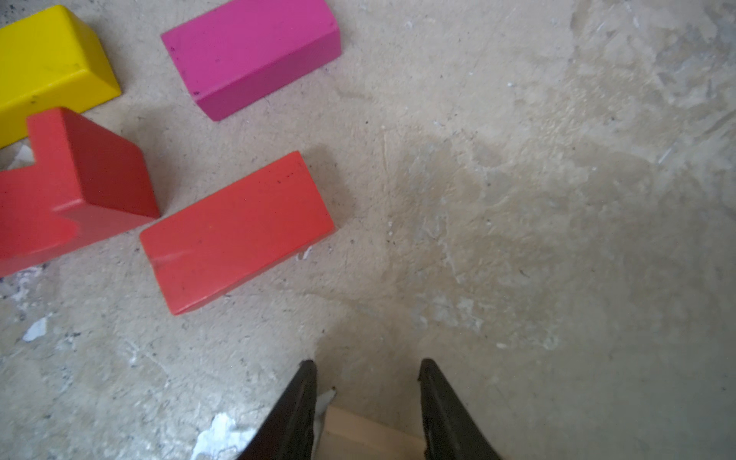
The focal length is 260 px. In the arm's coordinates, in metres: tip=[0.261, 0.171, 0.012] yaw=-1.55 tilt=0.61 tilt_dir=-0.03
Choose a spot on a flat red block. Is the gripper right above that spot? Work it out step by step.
Flat red block: pixel (238, 231)
Spot straight below the gripper: (363, 370)
Gap right in the image ~ -0.043 m
Gap up in the image ~ 0.048 m
Image right, in the arm's axes = (cos(yaw), sin(yaw)) = (cos(-1.55), sin(-1.55)) = (0.021, -1.000)
Image up, in the arm's axes = (-sin(yaw), cos(yaw)) = (1.000, 0.021)
Move = gap right * image right + gap up * image up = -0.043 * (0.021, -1.000) + 0.048 * (1.000, 0.021) = (0.047, 0.044) m
New position = tip + move = (0.261, 0.171) + (0.047, 0.044) = (0.308, 0.215) m
Distance to move = sqrt(0.047**2 + 0.044**2) = 0.064 m
Lined up (within 0.02 m)? 0.064 >= 0.02, so no
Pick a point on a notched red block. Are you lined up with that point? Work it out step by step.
Notched red block: pixel (80, 186)
Spot straight below the gripper: (363, 370)
Gap right in the image ~ -0.084 m
Gap up in the image ~ 0.059 m
Image right, in the arm's axes = (cos(yaw), sin(yaw)) = (cos(-1.55), sin(-1.55)) = (0.021, -1.000)
Image up, in the arm's axes = (-sin(yaw), cos(yaw)) = (1.000, 0.021)
Move = gap right * image right + gap up * image up = -0.084 * (0.021, -1.000) + 0.059 * (1.000, 0.021) = (0.057, 0.085) m
New position = tip + move = (0.261, 0.171) + (0.057, 0.085) = (0.318, 0.256) m
Distance to move = sqrt(0.057**2 + 0.085**2) = 0.102 m
Lined up (within 0.02 m)? 0.102 >= 0.02, so no
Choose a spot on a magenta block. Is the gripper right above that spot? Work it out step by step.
Magenta block: pixel (255, 56)
Spot straight below the gripper: (363, 370)
Gap right in the image ~ -0.041 m
Gap up in the image ~ 0.109 m
Image right, in the arm's axes = (cos(yaw), sin(yaw)) = (cos(-1.55), sin(-1.55)) = (0.021, -1.000)
Image up, in the arm's axes = (-sin(yaw), cos(yaw)) = (1.000, 0.021)
Move = gap right * image right + gap up * image up = -0.041 * (0.021, -1.000) + 0.109 * (1.000, 0.021) = (0.108, 0.043) m
New position = tip + move = (0.261, 0.171) + (0.108, 0.043) = (0.369, 0.214) m
Distance to move = sqrt(0.108**2 + 0.043**2) = 0.116 m
Lined up (within 0.02 m)? 0.116 >= 0.02, so no
